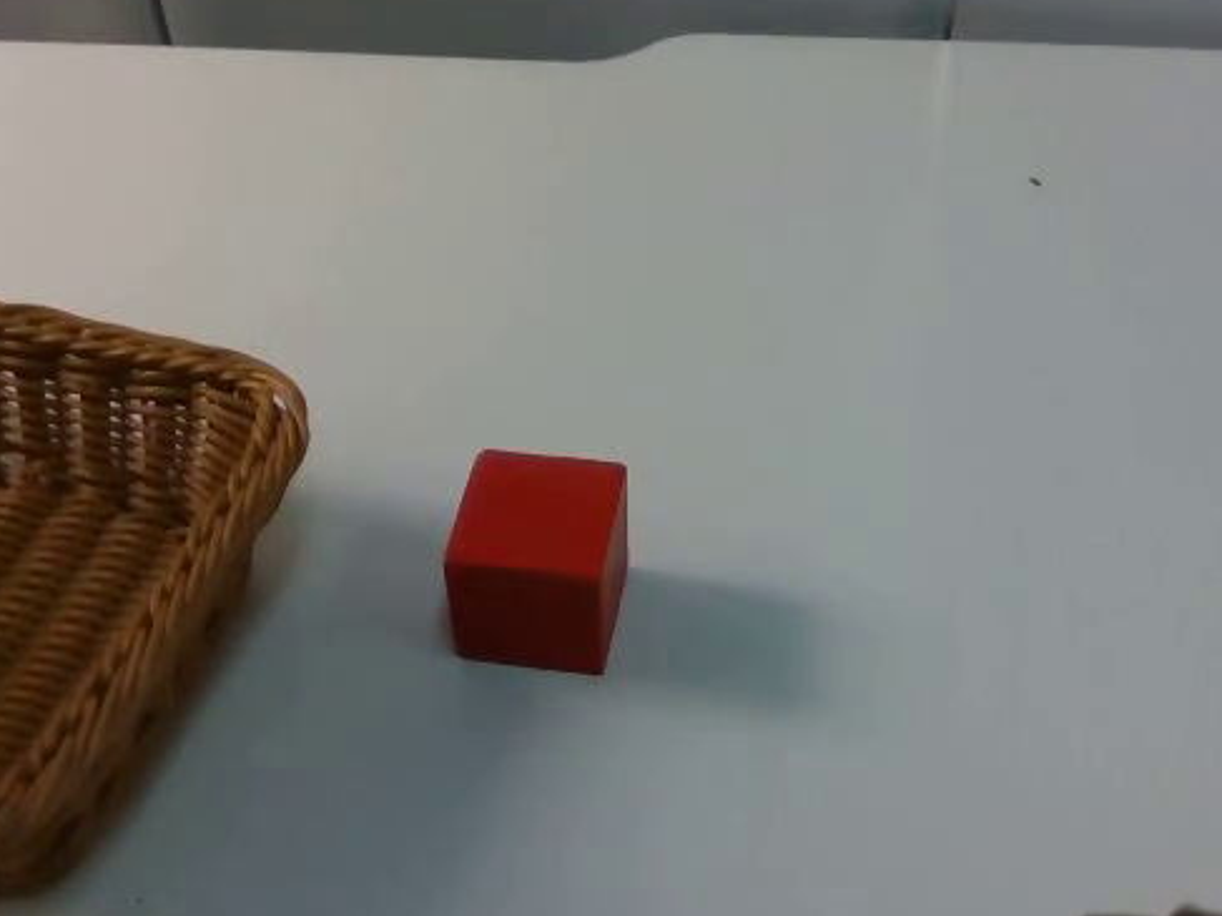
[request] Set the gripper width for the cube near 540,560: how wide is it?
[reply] 5.9 centimeters
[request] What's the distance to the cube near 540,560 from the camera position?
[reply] 46.0 centimeters
